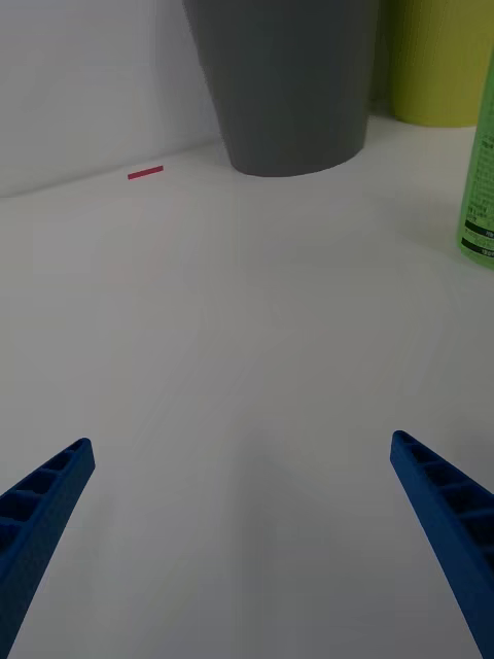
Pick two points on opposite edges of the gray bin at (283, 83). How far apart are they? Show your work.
Real size: about 15.9 cm
Edges: (209, 88), (369, 88)
Apparent size = 369 - 209 = 160 px
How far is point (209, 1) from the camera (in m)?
0.329
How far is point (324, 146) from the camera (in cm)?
40.0
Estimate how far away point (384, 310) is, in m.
0.245
